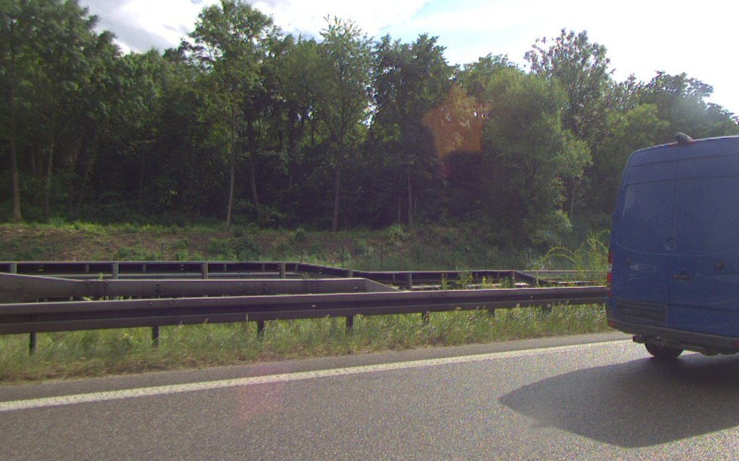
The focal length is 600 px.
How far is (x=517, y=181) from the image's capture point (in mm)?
44732

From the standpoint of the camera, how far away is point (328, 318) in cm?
880

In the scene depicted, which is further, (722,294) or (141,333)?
(141,333)

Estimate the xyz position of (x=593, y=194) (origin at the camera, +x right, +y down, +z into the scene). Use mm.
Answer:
(2553, -390, 6733)

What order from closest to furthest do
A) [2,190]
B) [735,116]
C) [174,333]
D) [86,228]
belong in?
1. [174,333]
2. [86,228]
3. [2,190]
4. [735,116]

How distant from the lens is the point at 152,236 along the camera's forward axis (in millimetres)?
35798

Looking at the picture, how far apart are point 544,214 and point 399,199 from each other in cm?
1273

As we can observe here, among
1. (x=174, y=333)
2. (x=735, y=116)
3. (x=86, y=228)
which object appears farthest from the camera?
(x=735, y=116)

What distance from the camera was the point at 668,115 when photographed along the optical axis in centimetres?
5738

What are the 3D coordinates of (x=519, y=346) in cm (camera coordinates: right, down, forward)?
(212, 158, 836)

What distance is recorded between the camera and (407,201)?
47.7 metres

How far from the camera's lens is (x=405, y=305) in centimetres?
873

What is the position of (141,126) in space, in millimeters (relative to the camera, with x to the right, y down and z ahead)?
(-18835, -8320, 50258)

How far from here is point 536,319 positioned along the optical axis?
9.62 meters

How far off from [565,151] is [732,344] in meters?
38.3

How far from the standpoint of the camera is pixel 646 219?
6097 mm

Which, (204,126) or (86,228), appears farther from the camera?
(204,126)

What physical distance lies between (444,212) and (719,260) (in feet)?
144

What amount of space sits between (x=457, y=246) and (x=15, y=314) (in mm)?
37319

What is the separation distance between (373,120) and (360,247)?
1347 cm

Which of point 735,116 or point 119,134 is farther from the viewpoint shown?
point 735,116

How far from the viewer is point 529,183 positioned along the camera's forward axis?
4657 cm

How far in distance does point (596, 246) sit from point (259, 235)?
33.1m
